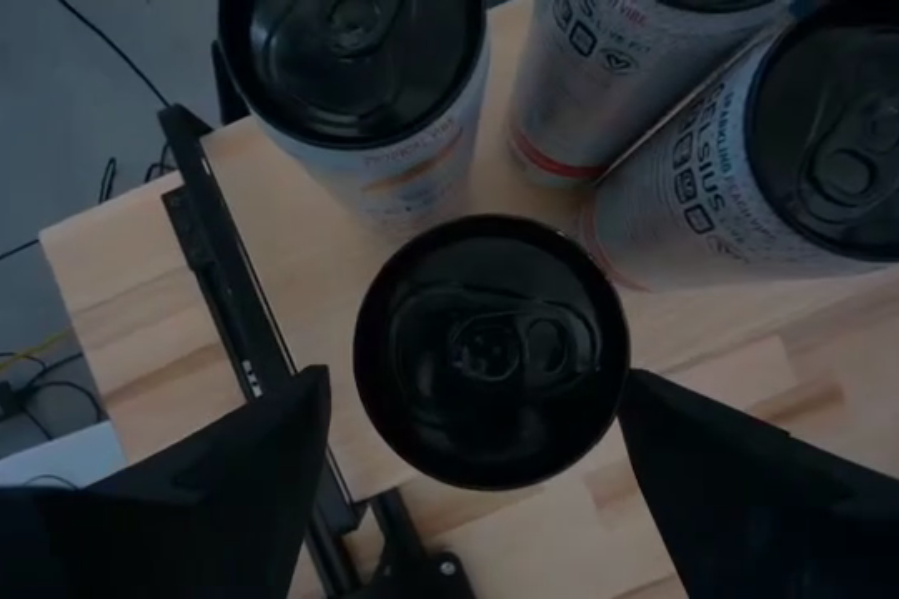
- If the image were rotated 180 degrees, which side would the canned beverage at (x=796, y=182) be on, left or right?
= left
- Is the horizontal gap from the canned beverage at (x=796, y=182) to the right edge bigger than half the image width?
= no
